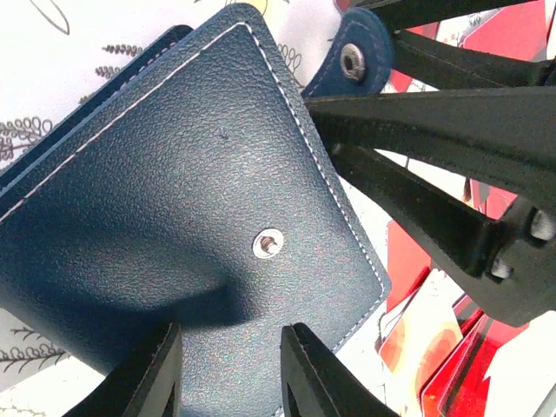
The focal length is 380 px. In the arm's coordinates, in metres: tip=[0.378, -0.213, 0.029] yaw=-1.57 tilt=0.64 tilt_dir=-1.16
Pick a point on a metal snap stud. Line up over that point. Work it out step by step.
Metal snap stud: at (268, 241)
Going straight down, the gripper lands at: (230, 341)
Gap right in the picture ≈ 0.007 m
Gap up in the picture ≈ 0.027 m
Picture right, in the arm's axes = (cos(yaw), sin(yaw)) = (cos(-1.57), sin(-1.57)) = (0.001, -1.000)
Picture up, in the arm's axes = (-sin(yaw), cos(yaw)) = (1.000, 0.001)
Move = gap right × picture right + gap up × picture up = 0.007 × (0.001, -1.000) + 0.027 × (1.000, 0.001) = (0.027, -0.007) m
Target = tip + move = (0.378, -0.213) + (0.027, -0.007) = (0.405, -0.220) m
Distance to move = √(0.027² + (-0.007)²) = 0.028 m
Lined up before moving (within 0.02 m)? 0.028 ≥ 0.02, so no
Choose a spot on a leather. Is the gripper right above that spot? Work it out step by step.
Leather: at (363, 30)
Going straight down, the gripper lands at: (230, 341)
Gap right in the picture ≈ 0.041 m
Gap up in the picture ≈ 0.079 m
Picture right, in the arm's axes = (cos(yaw), sin(yaw)) = (cos(-1.57), sin(-1.57)) = (0.001, -1.000)
Picture up, in the arm's axes = (-sin(yaw), cos(yaw)) = (1.000, 0.001)
Move = gap right × picture right + gap up × picture up = 0.041 × (0.001, -1.000) + 0.079 × (1.000, 0.001) = (0.079, -0.041) m
Target = tip + move = (0.378, -0.213) + (0.079, -0.041) = (0.457, -0.254) m
Distance to move = √(0.079² + (-0.041)²) = 0.089 m
Lined up (within 0.02 m)? 0.089 ≥ 0.02, so no
